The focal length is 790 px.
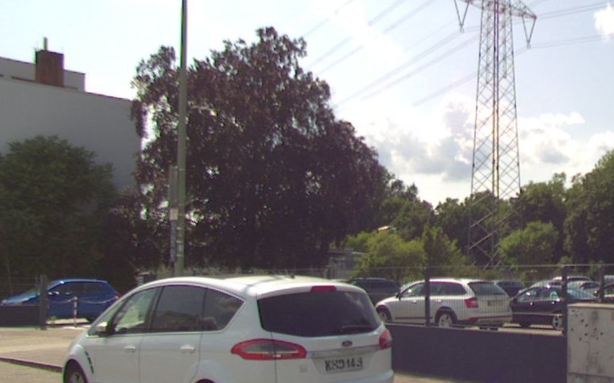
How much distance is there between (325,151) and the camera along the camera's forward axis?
135ft

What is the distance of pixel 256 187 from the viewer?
4150cm

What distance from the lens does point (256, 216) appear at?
40.9 meters

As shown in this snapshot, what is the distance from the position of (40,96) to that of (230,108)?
13.0 meters

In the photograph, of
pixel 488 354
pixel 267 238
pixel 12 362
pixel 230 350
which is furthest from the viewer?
pixel 267 238

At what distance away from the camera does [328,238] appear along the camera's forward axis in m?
44.9

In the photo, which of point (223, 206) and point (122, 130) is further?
point (122, 130)

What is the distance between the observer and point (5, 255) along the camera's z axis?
153 ft

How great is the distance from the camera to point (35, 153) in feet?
153

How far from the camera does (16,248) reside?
4341cm

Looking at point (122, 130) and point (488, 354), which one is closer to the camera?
point (488, 354)

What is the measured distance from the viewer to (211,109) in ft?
141

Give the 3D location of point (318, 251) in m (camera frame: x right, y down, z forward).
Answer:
(0.81, 3.36, 45.90)

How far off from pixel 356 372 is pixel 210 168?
139 feet

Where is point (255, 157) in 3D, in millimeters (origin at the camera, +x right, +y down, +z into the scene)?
(-2365, -1593, 40502)

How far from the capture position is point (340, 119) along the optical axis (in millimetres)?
43329

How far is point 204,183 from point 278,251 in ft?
18.1

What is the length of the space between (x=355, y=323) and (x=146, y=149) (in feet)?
127

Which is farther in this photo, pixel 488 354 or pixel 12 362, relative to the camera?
pixel 12 362

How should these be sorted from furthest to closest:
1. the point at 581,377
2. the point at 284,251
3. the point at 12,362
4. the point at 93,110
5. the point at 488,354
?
the point at 93,110 → the point at 284,251 → the point at 12,362 → the point at 488,354 → the point at 581,377

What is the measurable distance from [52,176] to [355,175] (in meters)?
16.3

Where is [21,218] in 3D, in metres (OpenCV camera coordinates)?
(-13.87, 1.43, 42.52)

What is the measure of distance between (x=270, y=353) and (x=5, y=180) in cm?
4061
